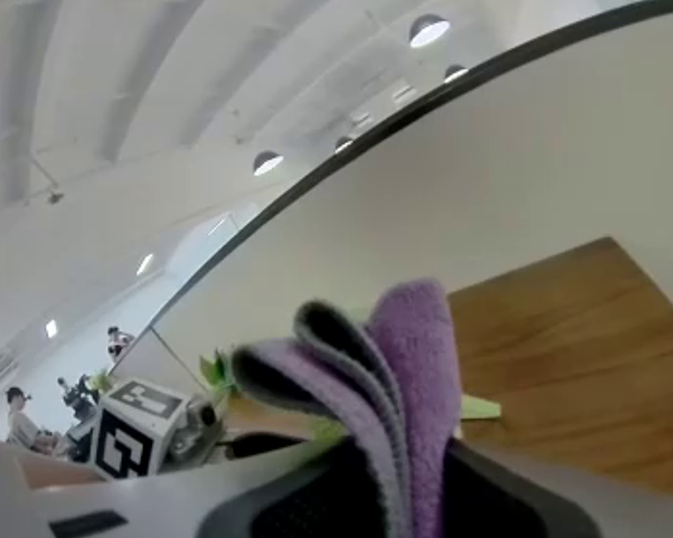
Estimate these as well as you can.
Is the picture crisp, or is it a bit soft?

It's a bit soft, with little fine detail in the background.

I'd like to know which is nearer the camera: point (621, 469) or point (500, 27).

Point (621, 469) is in front.

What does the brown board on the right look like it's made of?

It looks like it's made of wood, with a visible grain.

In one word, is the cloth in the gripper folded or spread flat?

Folded

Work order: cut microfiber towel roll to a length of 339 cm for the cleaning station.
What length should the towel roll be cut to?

339 cm

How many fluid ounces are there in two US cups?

16 fluid ounces

